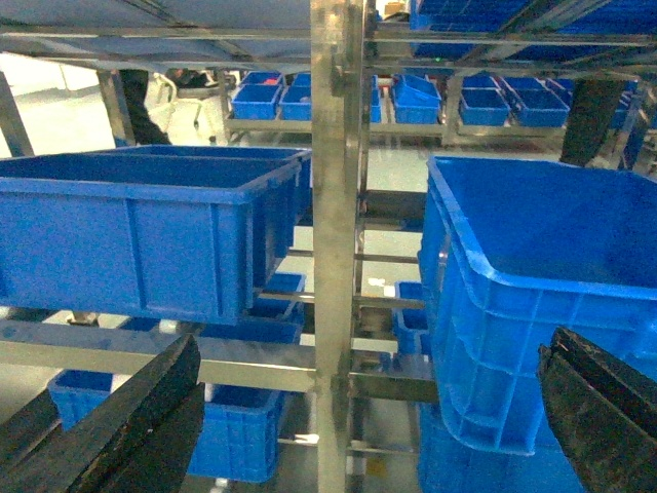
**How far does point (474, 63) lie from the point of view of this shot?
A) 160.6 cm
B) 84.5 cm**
B

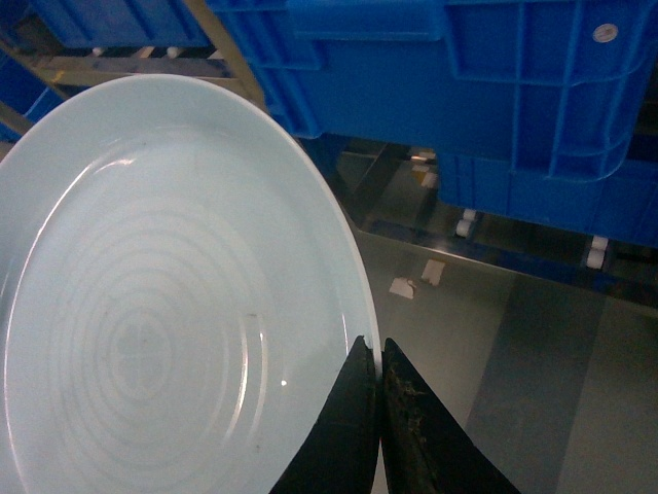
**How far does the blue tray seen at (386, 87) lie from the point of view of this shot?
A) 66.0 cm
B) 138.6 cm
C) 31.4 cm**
C

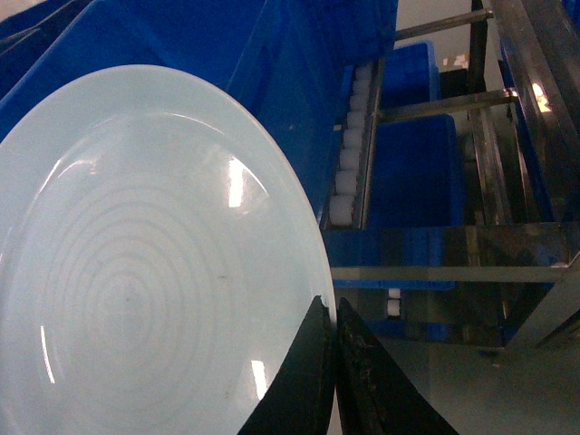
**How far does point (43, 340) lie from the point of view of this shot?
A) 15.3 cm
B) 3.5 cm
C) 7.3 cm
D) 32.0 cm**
A

